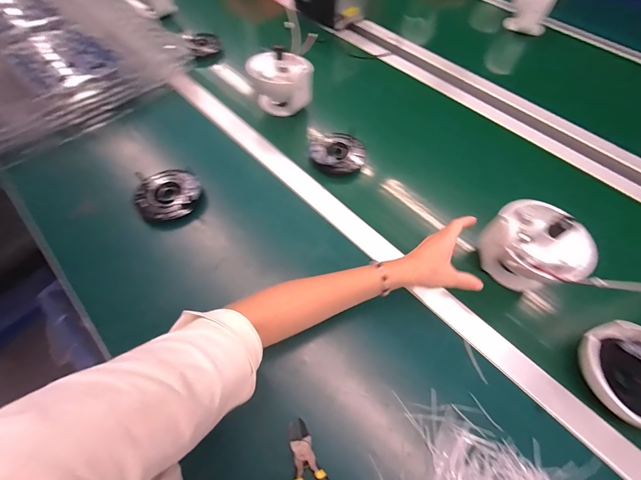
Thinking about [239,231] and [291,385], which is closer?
[291,385]

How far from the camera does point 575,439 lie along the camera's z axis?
0.341 meters

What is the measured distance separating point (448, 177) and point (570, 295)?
498 millimetres

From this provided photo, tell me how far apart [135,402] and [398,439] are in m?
0.288

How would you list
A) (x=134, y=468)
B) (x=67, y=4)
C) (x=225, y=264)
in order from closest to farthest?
(x=134, y=468) < (x=225, y=264) < (x=67, y=4)

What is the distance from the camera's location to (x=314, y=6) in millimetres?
804

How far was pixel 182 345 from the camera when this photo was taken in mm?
223

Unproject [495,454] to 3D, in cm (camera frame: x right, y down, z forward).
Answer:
(19.4, 23.9, 32.9)

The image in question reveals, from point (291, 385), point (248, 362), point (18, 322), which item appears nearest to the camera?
point (248, 362)

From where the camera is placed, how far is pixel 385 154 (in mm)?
1094

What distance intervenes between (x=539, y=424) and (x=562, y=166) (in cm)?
72.9

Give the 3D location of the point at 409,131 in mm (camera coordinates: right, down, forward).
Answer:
(310, -381, 1033)

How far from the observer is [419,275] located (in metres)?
0.344

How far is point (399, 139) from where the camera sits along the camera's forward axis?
1056mm

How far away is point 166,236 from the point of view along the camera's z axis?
48.5 centimetres

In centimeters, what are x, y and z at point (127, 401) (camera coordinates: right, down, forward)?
(-10.7, 8.9, 16.3)

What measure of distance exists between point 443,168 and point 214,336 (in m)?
0.998

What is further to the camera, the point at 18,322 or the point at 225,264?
the point at 18,322

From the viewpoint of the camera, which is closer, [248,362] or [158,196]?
[248,362]

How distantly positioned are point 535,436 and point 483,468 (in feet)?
0.252

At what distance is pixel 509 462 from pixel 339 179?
1.523ft

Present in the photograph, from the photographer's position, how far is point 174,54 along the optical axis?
2.070 ft

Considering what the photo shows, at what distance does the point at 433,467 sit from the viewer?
0.322 metres
